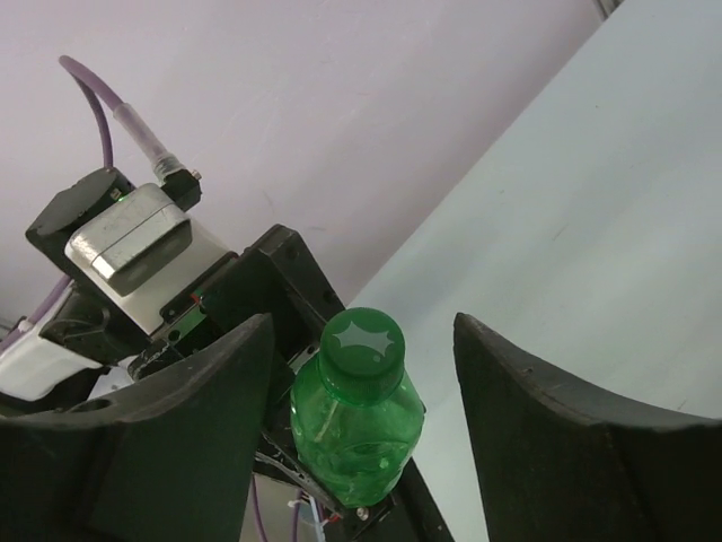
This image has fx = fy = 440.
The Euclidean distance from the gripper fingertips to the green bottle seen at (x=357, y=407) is 0.038 meters.
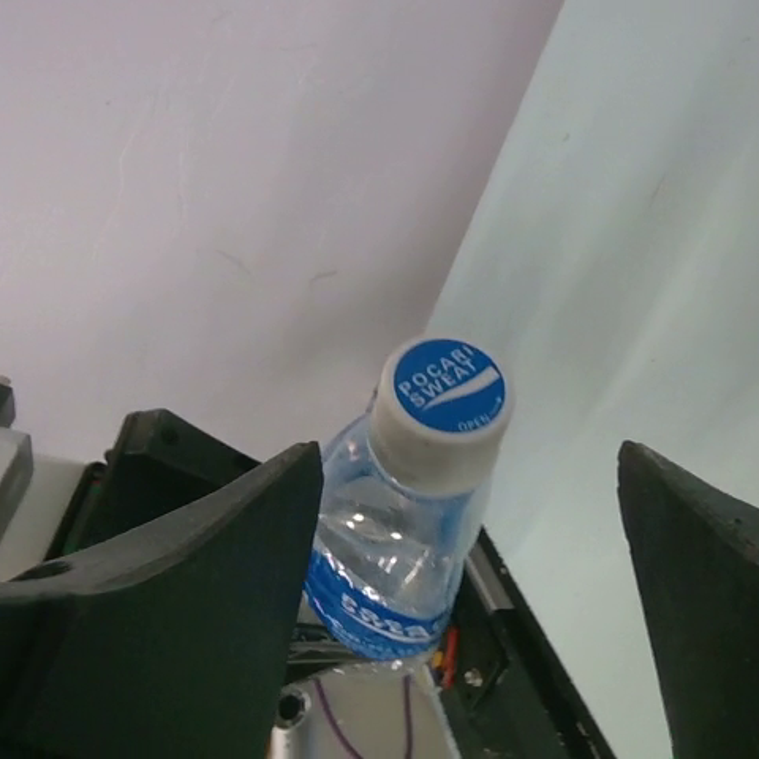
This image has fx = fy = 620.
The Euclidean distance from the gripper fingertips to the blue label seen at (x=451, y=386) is 0.022 meters.
